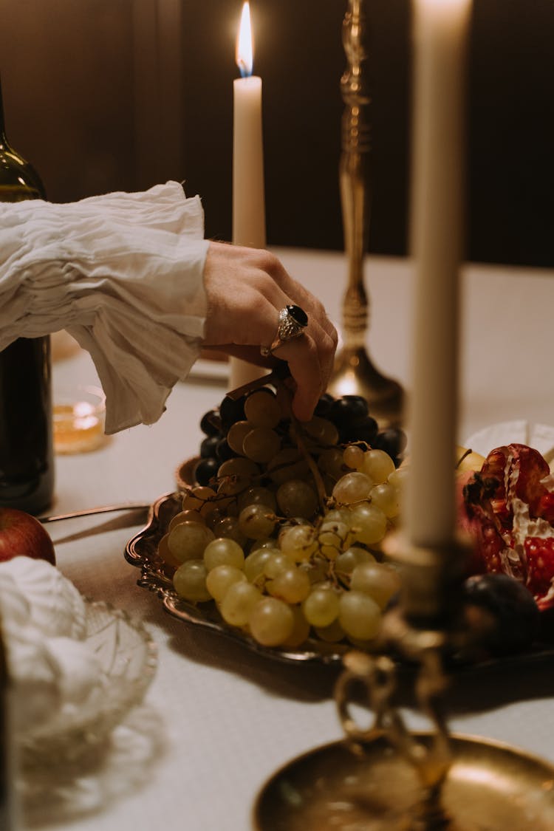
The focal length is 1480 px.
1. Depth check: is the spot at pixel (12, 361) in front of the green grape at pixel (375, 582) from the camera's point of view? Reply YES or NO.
NO
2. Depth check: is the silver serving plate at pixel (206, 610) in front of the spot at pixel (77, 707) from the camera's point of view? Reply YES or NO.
NO
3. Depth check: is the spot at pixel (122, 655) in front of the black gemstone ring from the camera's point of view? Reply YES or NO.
YES
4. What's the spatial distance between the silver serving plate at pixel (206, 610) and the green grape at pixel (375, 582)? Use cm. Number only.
9.8
